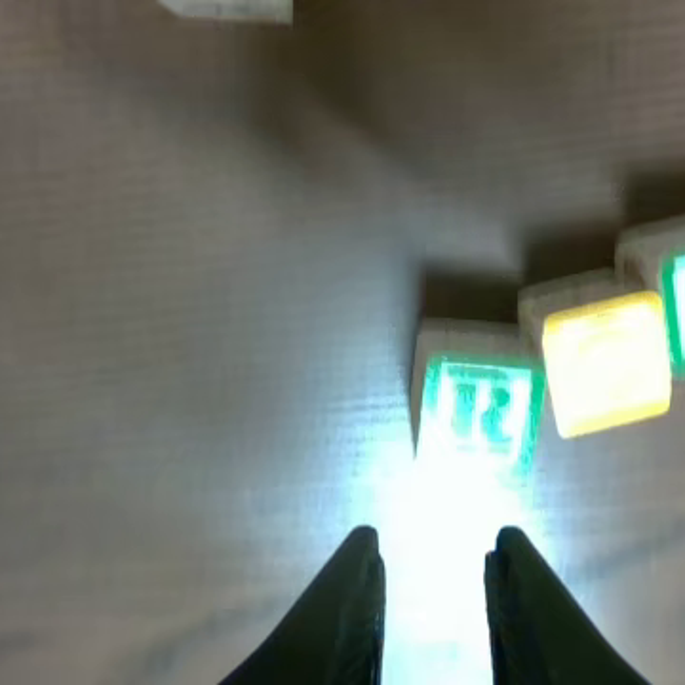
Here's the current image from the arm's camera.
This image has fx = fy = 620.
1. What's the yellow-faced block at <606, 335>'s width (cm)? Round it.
3 cm
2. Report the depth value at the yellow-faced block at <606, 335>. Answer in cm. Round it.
15 cm
